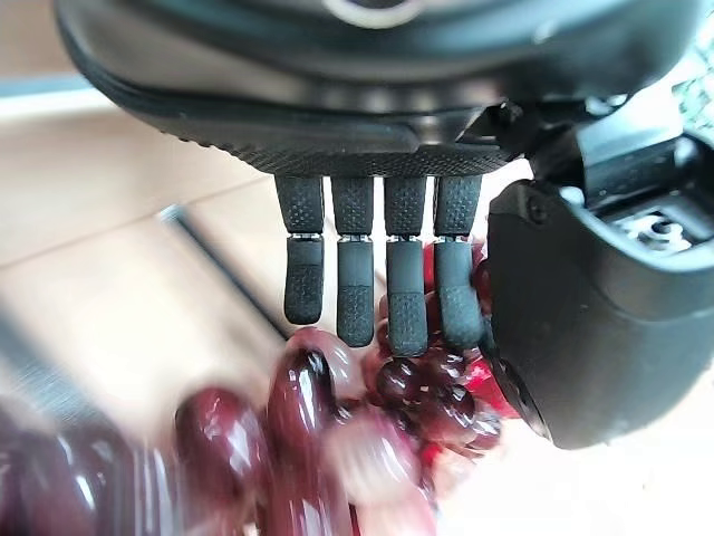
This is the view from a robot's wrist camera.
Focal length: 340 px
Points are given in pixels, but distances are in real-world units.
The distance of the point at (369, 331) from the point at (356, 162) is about 61 mm.
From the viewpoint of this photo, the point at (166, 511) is 83 mm away.
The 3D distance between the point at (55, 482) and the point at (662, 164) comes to 152 mm.
